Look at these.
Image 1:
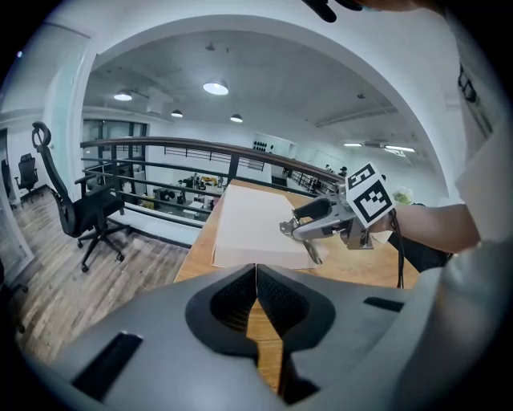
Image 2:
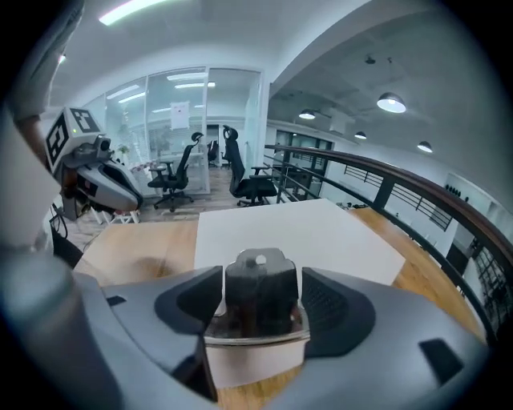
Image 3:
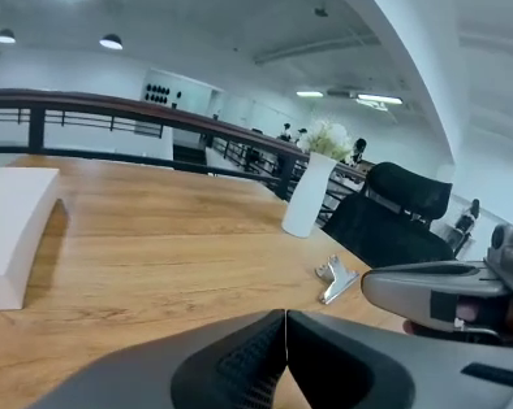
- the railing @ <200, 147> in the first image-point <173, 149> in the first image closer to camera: The railing @ <200, 147> in the first image.
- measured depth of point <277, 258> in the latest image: 0.413 m.
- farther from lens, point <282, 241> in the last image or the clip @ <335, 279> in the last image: Point <282, 241> in the last image.
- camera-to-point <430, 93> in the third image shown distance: 1.499 m.
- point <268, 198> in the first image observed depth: 0.446 m.
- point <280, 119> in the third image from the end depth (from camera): 5.021 m.
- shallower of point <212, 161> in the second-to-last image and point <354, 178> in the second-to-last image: Point <212, 161> in the second-to-last image.
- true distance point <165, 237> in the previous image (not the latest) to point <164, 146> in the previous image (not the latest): 2.374 m.
